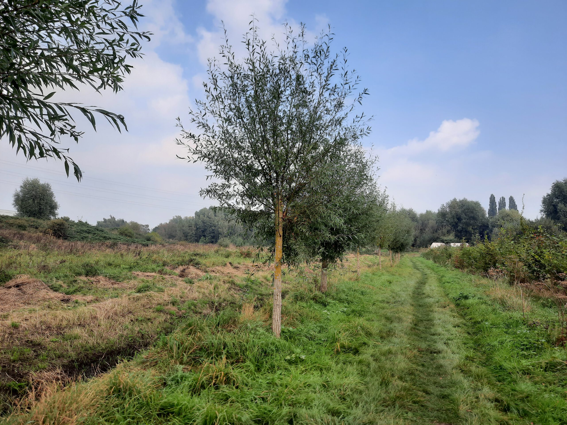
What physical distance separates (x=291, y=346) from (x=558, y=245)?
13.6 m

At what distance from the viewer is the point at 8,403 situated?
4.33 meters

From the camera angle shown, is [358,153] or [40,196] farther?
[40,196]

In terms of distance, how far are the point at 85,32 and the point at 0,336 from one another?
25.6 feet

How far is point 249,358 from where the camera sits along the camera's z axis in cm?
562

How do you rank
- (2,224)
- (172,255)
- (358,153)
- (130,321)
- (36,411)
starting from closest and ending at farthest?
(36,411), (130,321), (358,153), (172,255), (2,224)

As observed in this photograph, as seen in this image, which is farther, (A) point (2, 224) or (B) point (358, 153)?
(A) point (2, 224)

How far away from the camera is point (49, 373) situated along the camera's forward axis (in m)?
5.23

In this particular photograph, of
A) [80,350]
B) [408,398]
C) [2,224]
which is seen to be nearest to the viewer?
[408,398]

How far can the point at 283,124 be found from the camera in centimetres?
688

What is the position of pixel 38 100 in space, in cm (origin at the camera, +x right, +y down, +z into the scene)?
(-334, -152, 344)

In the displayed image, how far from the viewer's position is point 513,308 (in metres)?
9.10

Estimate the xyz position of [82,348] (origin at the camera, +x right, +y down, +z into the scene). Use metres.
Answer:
(-5.29, 3.60, 6.65)

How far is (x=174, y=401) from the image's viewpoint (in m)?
4.02

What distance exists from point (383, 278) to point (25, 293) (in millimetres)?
20548

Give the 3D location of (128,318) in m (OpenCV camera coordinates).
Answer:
(-5.30, 3.63, 8.62)

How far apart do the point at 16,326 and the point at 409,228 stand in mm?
37967

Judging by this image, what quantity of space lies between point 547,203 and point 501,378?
7270 cm

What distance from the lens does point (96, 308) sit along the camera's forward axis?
29.9 ft

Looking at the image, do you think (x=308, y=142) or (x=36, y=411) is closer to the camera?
(x=36, y=411)

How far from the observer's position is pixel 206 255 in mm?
25016

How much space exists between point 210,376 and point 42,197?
5698cm

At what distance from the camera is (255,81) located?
676cm
